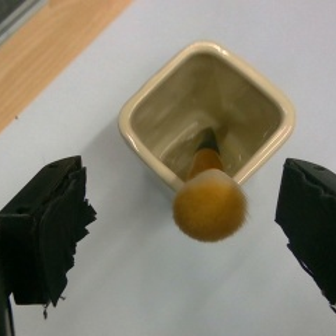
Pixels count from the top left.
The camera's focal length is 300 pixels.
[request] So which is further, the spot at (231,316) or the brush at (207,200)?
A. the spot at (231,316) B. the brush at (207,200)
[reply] A.
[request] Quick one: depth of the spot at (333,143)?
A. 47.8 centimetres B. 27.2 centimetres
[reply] B.
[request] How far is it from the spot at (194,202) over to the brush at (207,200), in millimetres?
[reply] 6 millimetres.
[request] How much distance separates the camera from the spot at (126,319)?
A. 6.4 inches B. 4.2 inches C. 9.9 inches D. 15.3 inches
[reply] C.
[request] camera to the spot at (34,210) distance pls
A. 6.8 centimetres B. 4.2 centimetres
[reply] A.
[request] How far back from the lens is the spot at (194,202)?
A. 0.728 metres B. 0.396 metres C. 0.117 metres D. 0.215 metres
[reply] C.
